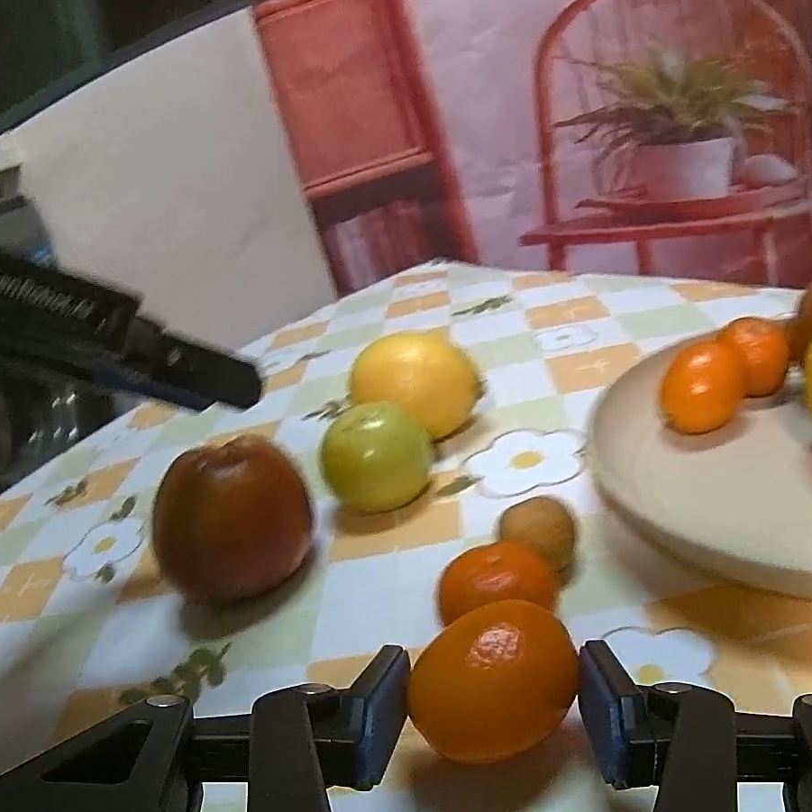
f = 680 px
<question>depth of the plate seen at (752,502)
In cm, please. Digits only.</question>
<answer>22.6</answer>
<question>How broad is the orange seen at (497,681), in cm? Digits only.</question>
<answer>3.6</answer>
<question>What's the distance to the brownish-red fruit seen at (232,506) from the camera position, in cm? Digits only.</question>
<answer>22.5</answer>
